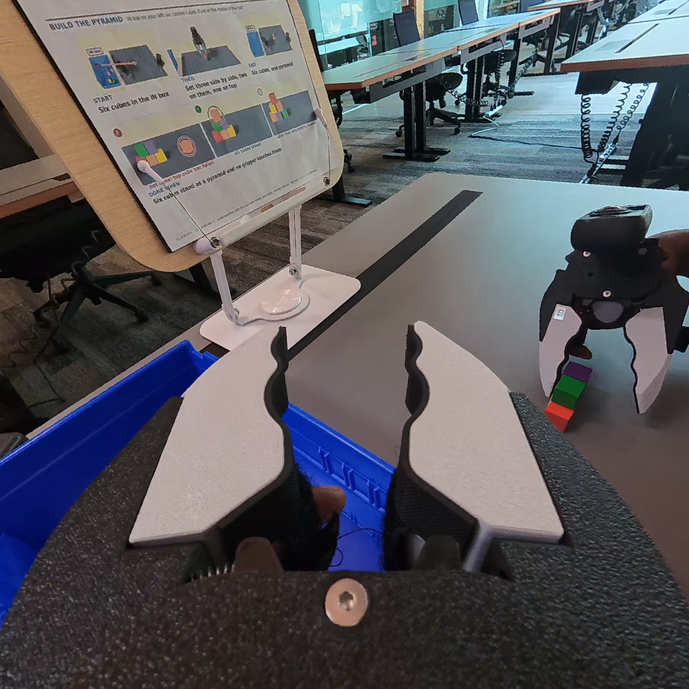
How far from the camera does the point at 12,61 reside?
0.913 feet

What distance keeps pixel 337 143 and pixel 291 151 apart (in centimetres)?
9.4

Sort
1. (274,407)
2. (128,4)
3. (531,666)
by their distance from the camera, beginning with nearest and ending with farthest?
(531,666)
(274,407)
(128,4)

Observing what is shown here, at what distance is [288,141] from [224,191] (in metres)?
0.117

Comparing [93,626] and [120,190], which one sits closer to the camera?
[93,626]

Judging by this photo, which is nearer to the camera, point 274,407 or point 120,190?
point 274,407

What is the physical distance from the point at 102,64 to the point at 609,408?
0.556 m

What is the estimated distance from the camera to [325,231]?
247.6 cm

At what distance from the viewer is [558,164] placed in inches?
107.05

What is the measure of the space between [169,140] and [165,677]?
42.6 centimetres

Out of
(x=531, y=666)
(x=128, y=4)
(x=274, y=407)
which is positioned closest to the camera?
(x=531, y=666)

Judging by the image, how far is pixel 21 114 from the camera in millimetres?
4059

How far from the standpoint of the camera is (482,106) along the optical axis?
12.984ft

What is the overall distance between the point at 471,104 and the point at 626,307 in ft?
14.344

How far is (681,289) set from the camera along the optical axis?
29.5 cm

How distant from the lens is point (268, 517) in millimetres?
70

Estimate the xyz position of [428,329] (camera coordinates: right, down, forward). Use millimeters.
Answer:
(28, -5, 120)

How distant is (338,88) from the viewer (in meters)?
2.175

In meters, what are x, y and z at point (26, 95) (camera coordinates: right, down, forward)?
(-0.247, -0.193, 0.287)

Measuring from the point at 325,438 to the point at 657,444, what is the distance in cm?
29.6

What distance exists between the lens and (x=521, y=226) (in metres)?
0.651

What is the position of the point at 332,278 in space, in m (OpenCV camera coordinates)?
(-0.020, -0.111, 0.609)
